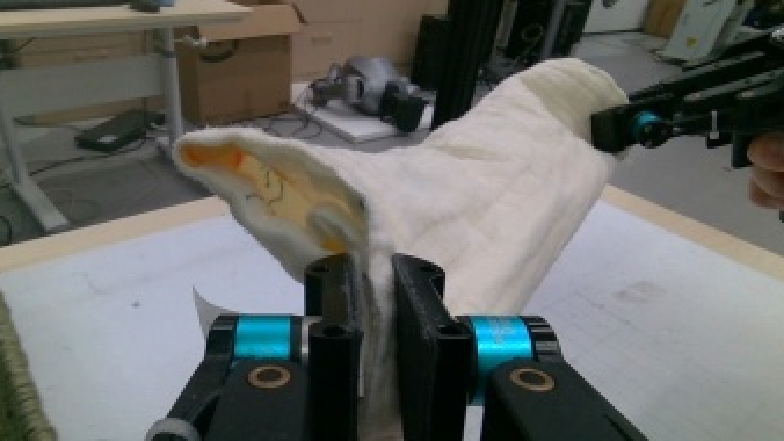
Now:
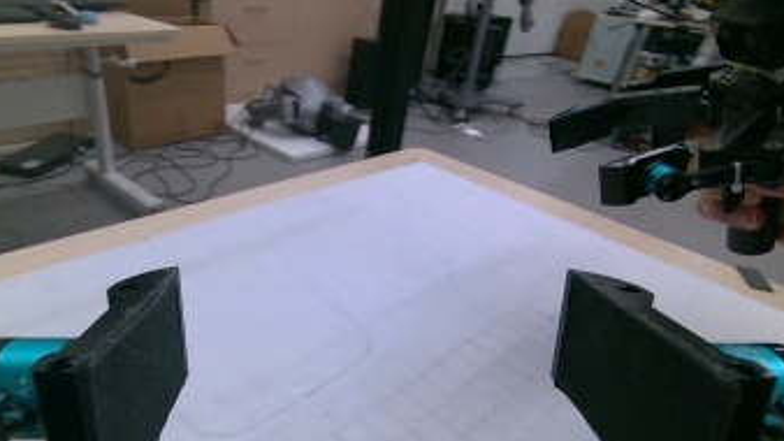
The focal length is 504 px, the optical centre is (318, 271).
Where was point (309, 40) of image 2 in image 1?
[377, 18]
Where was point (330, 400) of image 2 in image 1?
hidden
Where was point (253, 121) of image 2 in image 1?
[318, 101]
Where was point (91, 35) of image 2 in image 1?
[168, 17]
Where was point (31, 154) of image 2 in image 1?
[108, 129]
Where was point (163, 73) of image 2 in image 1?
[232, 51]
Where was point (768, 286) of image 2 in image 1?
out of view
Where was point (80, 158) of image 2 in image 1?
[152, 134]
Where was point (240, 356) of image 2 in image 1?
hidden
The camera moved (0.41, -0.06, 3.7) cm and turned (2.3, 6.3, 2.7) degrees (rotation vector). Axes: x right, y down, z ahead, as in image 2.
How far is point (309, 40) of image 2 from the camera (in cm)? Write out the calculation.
In image 1: (377, 18)
Lens distortion: small
Without the rotation = (377, 18) rotated by (-2.3, -6.3, -2.7) degrees = (310, 43)
Disparity in y = 43 − 40 = 3 px, too small to triangulate
Depth ≈ 301.4 cm
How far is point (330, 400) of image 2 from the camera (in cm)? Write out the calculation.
In image 1: hidden, so can't triangulate
Depth ≈ 30.9 cm
